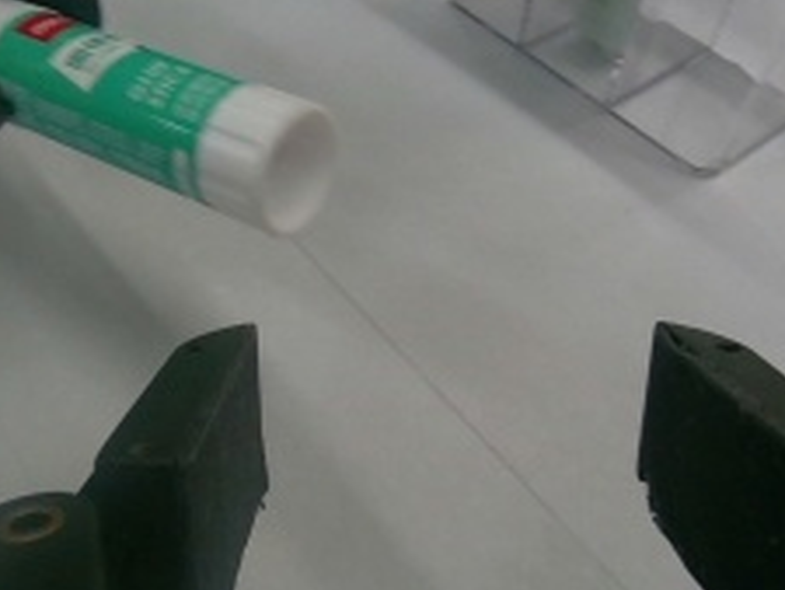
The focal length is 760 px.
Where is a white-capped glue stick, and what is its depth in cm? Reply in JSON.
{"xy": [214, 137], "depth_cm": 13.3}
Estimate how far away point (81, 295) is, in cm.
20.9
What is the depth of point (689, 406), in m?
0.086
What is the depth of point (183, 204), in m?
0.229
